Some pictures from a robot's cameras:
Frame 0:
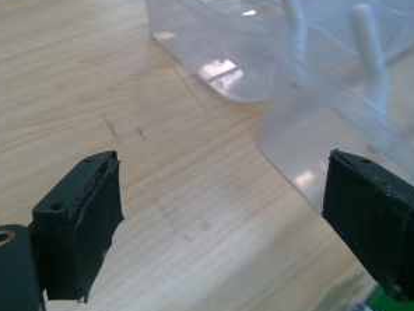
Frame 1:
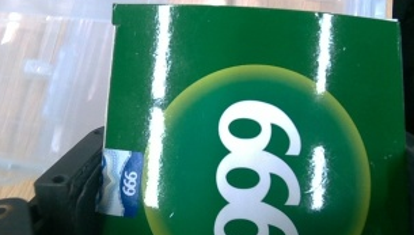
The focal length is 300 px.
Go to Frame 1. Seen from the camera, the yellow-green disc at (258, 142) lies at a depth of 2.8in.
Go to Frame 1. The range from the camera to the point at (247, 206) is 2.8in.
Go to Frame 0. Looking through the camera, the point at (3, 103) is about 10.2in away.
